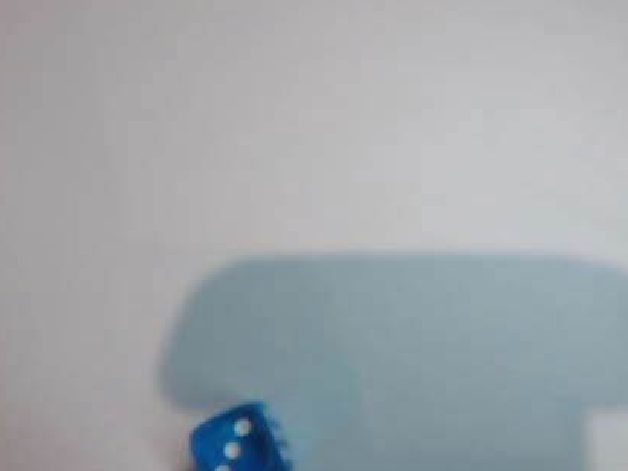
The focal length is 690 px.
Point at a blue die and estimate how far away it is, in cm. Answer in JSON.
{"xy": [239, 447], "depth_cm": 10.2}
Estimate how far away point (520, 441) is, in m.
0.112
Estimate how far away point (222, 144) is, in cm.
12.7
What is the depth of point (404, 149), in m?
0.126
